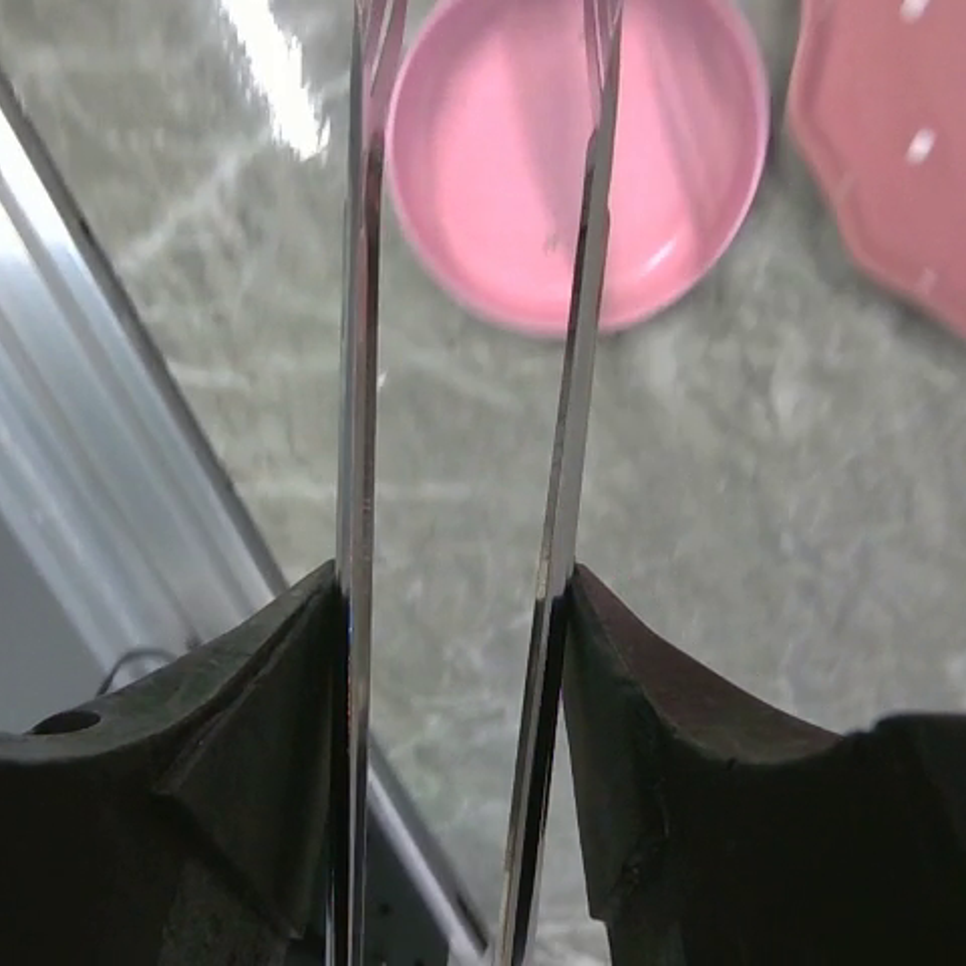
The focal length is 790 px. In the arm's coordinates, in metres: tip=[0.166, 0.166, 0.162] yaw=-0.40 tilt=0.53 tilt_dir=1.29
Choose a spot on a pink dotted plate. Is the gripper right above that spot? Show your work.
Pink dotted plate: at (952, 119)
Where the gripper would land: (501, 385)
Error right in the image ≈ 0.141 m
Error up in the image ≈ 0.089 m
Image right, in the arm's axes = (cos(yaw), sin(yaw)) = (cos(-0.40), sin(-0.40)) = (0.921, -0.389)
Image up, in the arm's axes = (-sin(yaw), cos(yaw)) = (0.389, 0.921)
Move = error right × image right + error up × image up = 0.141 × (0.921, -0.389) + 0.089 × (0.389, 0.921) = (0.164, 0.027) m
Target = tip + move = (0.166, 0.166) + (0.164, 0.027) = (0.330, 0.193) m
Length of the move = √(0.164² + 0.027²) = 0.166 m
Lined up (within 0.02 m)? 0.166 ≥ 0.02, so no
